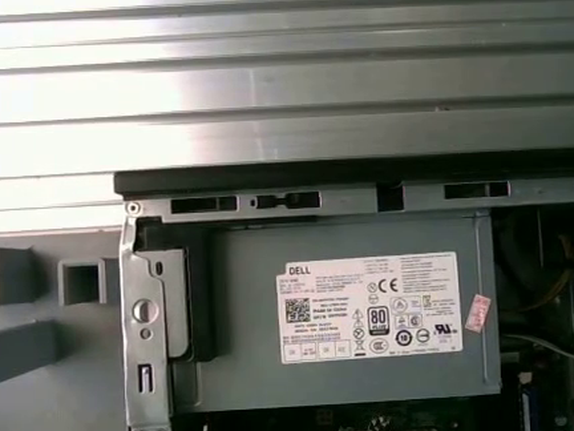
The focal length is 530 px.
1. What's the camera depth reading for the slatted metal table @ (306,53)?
The depth is 39.3cm.
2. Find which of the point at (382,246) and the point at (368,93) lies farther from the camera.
The point at (368,93), by depth.
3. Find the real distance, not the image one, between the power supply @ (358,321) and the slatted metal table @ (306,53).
23.8cm
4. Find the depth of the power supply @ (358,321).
21.9cm.
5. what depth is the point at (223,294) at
About 22.3cm from the camera.
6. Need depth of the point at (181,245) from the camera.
21.6cm from the camera.
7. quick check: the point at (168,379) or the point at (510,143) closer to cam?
The point at (168,379), it seems.
